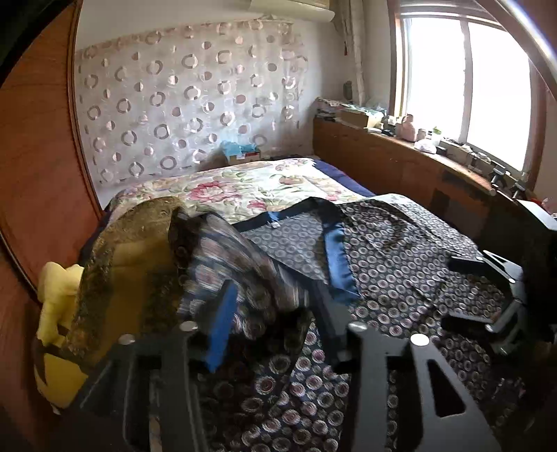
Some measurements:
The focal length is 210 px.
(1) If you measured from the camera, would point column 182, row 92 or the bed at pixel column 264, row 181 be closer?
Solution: the bed at pixel column 264, row 181
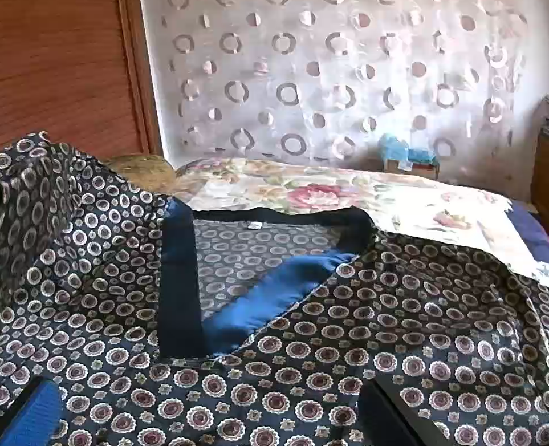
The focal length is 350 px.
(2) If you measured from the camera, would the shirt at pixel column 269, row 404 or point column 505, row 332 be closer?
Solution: the shirt at pixel column 269, row 404
